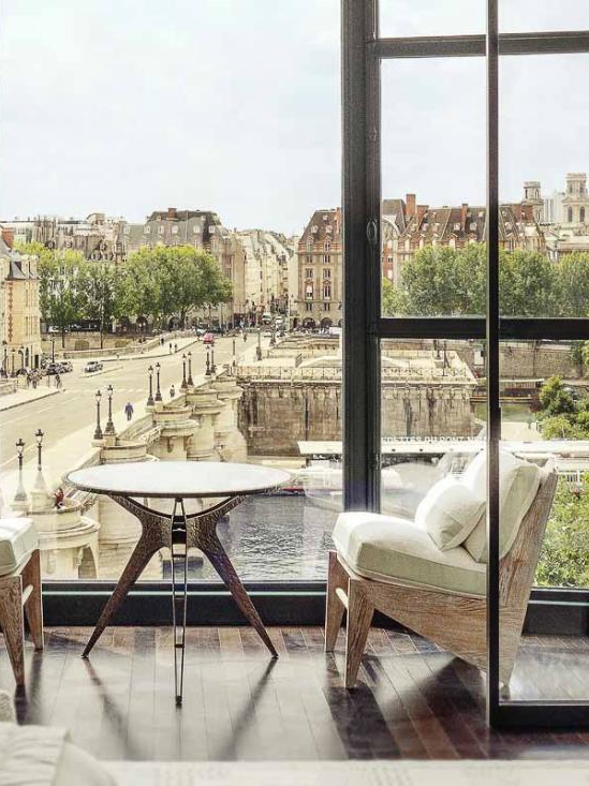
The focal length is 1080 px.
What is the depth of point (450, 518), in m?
3.721
